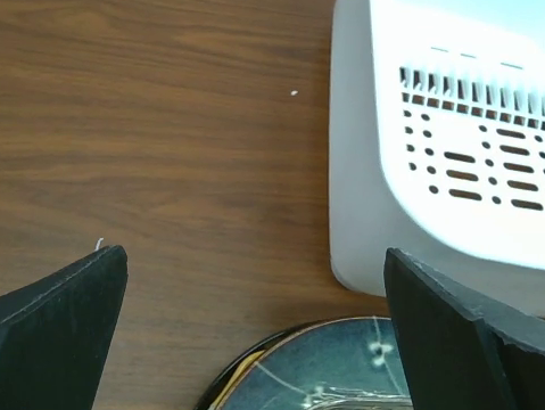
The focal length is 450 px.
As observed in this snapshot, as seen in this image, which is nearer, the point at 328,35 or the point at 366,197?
the point at 366,197

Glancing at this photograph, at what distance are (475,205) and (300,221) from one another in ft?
0.473

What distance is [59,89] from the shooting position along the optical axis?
360 mm

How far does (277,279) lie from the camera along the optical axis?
32.7cm

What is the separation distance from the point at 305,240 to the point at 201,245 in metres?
0.079

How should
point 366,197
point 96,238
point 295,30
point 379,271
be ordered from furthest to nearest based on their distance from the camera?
point 295,30, point 96,238, point 379,271, point 366,197

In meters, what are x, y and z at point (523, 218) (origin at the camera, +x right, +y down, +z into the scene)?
(0.208, 0.011, 0.363)

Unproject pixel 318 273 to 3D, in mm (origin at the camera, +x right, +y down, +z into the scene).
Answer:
(34, 51, 334)

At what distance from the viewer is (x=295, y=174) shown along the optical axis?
0.367 meters

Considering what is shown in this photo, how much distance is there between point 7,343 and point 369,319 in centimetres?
21.5

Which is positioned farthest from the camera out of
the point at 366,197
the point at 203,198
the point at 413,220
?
the point at 203,198

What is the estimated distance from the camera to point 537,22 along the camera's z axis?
0.442m

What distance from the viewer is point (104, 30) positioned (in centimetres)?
39.3

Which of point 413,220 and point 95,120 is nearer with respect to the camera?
point 413,220

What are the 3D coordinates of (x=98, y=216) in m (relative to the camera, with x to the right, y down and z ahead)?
(-0.126, 0.008, 0.322)

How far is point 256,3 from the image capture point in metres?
0.442

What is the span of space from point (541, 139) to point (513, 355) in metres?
0.409

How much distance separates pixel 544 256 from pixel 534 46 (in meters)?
0.378

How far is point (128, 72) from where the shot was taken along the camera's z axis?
379mm

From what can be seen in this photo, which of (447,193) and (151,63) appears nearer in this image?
(447,193)

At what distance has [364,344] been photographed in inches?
10.36

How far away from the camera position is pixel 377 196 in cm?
21.0
